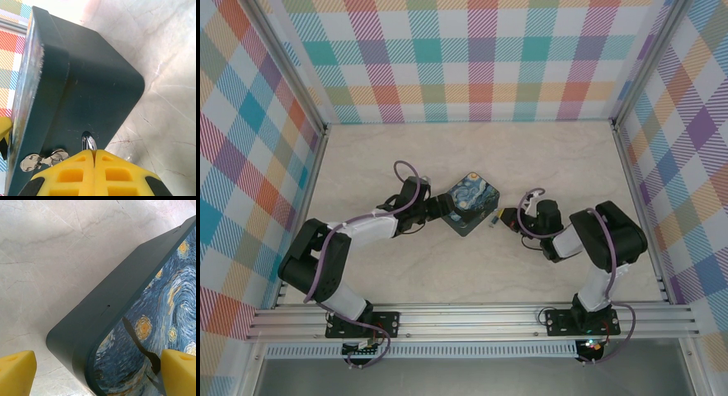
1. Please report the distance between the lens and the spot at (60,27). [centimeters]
Estimated at 13.4cm.
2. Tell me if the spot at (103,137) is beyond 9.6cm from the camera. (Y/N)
Y
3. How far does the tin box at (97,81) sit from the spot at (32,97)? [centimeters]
It comes to 3.8cm.
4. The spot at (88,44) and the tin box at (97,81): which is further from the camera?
The spot at (88,44) is deeper.
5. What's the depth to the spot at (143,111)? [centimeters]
Close to 11.6cm.
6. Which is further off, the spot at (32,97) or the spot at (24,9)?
The more distant is the spot at (24,9).
